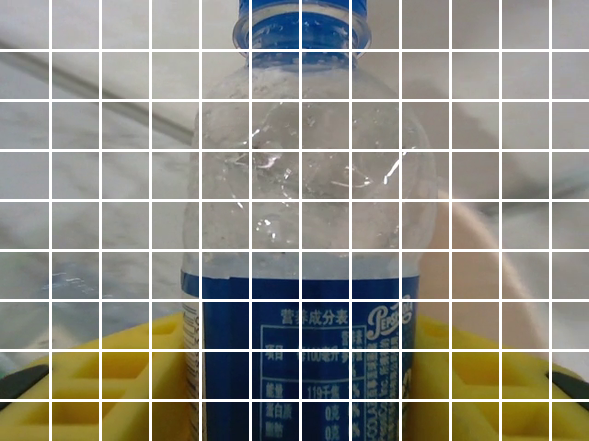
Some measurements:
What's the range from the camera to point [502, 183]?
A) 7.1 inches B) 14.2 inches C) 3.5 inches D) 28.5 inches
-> D
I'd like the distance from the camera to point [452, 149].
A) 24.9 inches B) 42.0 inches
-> A
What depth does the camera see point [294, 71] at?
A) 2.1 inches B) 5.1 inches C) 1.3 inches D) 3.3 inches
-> D
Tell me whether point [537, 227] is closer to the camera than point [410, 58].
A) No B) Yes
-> A
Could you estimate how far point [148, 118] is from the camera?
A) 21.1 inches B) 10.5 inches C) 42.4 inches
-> A
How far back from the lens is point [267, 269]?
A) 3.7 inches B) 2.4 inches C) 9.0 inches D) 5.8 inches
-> B
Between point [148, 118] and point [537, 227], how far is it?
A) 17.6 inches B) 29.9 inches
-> B
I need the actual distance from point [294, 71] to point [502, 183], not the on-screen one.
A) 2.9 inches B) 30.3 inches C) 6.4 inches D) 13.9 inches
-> B
